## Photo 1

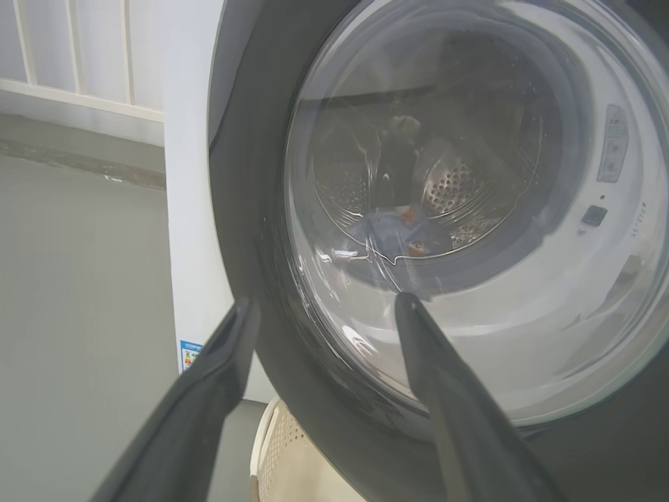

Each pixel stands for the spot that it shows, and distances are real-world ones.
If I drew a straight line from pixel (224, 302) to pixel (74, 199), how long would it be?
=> 0.863 m
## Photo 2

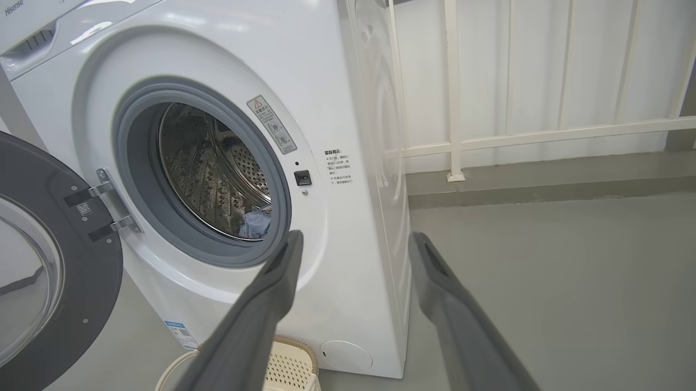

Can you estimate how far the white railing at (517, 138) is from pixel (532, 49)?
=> 0.298 m
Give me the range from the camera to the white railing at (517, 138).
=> 0.976 m
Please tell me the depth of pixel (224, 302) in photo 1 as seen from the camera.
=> 0.472 m
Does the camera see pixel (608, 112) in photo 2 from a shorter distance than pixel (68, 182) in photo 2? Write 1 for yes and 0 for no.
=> 0
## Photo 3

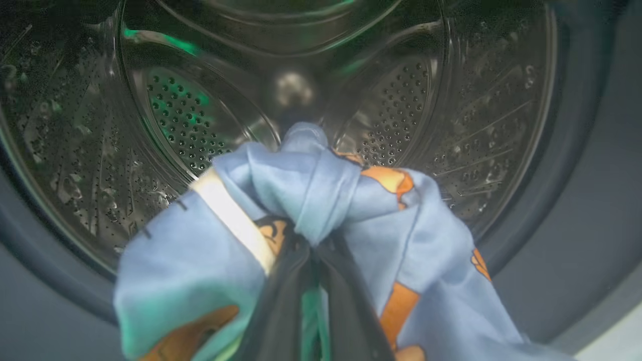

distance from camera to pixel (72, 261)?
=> 0.136 m
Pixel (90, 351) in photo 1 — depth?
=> 0.623 m
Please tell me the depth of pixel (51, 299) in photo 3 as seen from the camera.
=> 0.119 m
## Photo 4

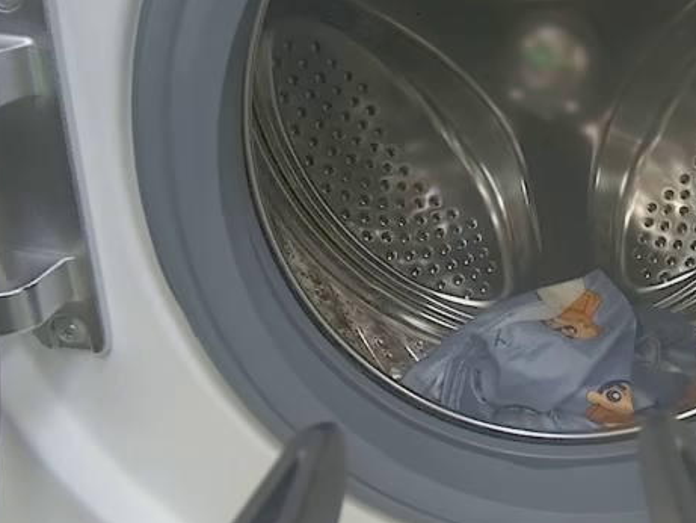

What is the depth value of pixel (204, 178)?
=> 0.269 m
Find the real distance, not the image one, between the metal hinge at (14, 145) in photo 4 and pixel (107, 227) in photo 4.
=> 0.042 m
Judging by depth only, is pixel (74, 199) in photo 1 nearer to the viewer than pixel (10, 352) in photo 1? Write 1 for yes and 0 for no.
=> 0
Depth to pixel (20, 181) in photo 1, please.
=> 1.034 m
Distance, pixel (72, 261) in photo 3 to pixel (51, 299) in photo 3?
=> 0.023 m
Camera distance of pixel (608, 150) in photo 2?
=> 1.025 m
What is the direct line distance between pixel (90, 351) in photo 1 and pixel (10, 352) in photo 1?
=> 0.128 m
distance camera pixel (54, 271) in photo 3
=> 0.124 m
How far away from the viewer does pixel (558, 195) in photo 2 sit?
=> 0.968 m
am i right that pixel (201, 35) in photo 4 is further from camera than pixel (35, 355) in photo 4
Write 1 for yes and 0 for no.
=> 0
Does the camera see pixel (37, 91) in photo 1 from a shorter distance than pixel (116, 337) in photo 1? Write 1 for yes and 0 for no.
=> 0
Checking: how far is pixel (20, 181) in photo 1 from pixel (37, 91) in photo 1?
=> 0.289 m
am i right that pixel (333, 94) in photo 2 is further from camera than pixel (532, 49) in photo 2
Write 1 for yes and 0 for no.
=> 0
